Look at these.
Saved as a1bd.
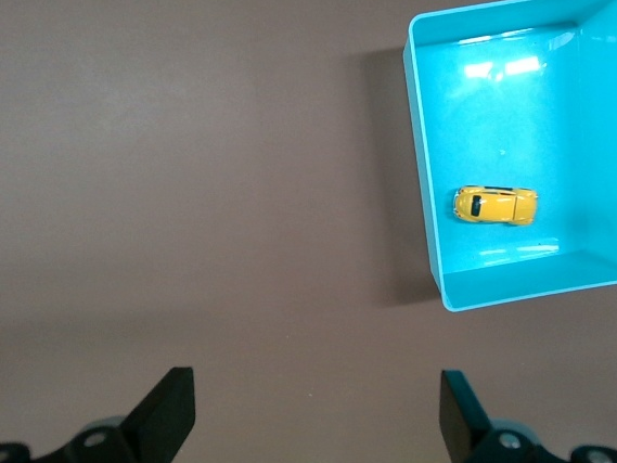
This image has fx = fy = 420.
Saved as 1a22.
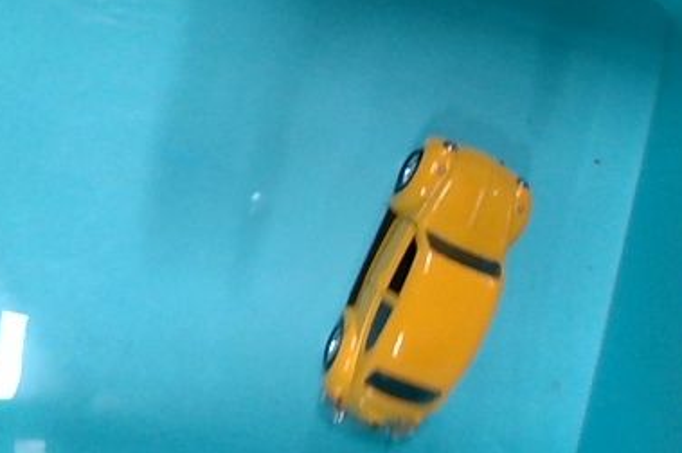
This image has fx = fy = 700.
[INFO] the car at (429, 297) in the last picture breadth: 2.0 inches.
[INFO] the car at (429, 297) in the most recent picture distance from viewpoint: 9.5 inches.
